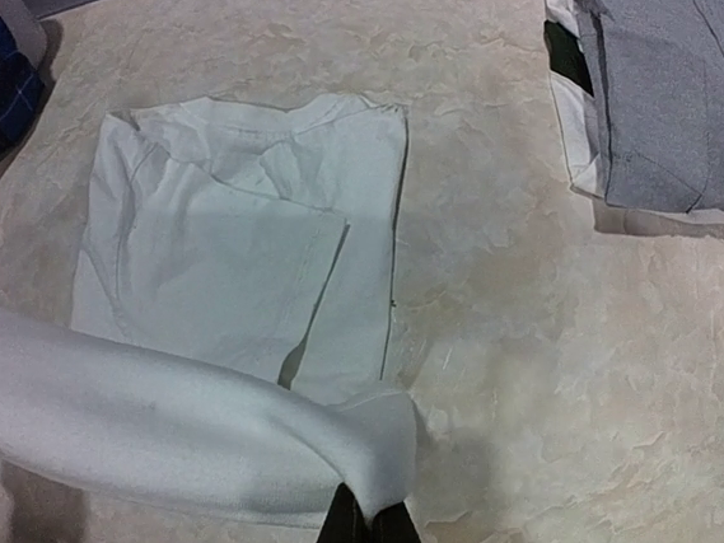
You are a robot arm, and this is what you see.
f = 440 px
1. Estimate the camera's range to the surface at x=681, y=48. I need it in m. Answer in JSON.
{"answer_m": 0.220}
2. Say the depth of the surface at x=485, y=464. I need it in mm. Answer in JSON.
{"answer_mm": 251}
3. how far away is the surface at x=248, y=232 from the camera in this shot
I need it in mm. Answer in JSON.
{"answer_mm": 299}
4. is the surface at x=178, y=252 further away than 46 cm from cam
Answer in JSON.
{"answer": false}
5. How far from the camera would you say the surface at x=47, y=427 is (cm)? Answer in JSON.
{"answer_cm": 15.1}
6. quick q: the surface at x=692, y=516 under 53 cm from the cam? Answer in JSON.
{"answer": true}
